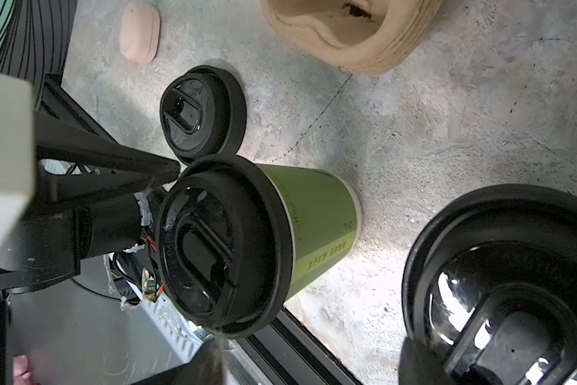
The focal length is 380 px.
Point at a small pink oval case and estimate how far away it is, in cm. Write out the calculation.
Location: (139, 40)
Endpoints: (120, 30), (160, 35)
Span in pixels = √((160 − 120)² + (35 − 30)²) = 40 px
True span ≈ 4.3 cm
Distance from the camera = focal length × true span ÷ span in pixels = 380 × 4.3 ÷ 40 = 40.9 cm
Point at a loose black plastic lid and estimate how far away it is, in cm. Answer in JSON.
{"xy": [202, 114], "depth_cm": 33.0}
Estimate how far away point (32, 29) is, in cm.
54.5
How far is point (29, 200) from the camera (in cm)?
7.6
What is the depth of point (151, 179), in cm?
19.5
